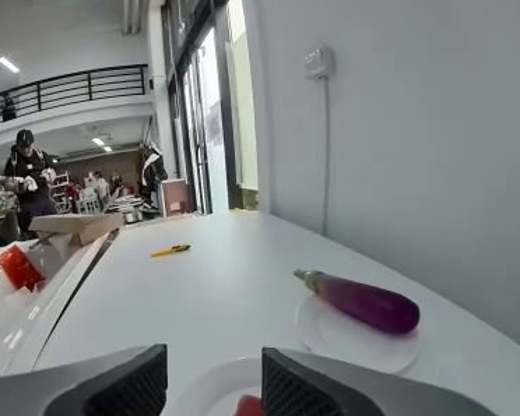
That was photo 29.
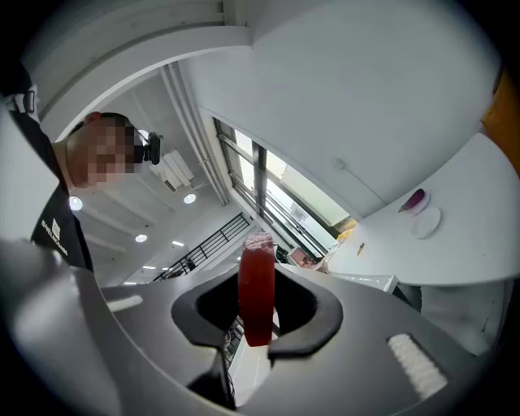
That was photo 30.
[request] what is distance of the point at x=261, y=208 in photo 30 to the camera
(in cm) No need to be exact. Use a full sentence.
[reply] Looking through the camera, the point at x=261, y=208 in photo 30 is about 405 centimeters away.
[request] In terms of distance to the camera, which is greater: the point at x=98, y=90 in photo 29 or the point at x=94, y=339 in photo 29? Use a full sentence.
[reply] Given the point at x=98, y=90 in photo 29 and the point at x=94, y=339 in photo 29, the farther one from the lens is the point at x=98, y=90 in photo 29.
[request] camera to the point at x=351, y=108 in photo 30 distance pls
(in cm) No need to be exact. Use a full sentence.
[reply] From the lens, the point at x=351, y=108 in photo 30 is about 58 centimeters away.
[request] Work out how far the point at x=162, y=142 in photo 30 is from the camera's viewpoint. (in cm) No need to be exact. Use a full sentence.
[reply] Relative to the camera, the point at x=162, y=142 in photo 30 sits at a depth of 308 centimeters.
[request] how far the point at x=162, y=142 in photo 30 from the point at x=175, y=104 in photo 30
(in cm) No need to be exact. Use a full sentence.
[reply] In the real scene, the point at x=162, y=142 in photo 30 and the point at x=175, y=104 in photo 30 are separated by 172 centimeters, point to point.
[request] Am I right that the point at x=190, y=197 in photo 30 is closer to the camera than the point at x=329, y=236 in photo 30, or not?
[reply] no
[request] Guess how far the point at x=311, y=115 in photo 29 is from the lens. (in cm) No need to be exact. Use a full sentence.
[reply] The point at x=311, y=115 in photo 29 sits 68 centimeters from the camera.
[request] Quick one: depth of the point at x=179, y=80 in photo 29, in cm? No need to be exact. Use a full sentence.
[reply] From the lens, the point at x=179, y=80 in photo 29 is about 302 centimeters away.
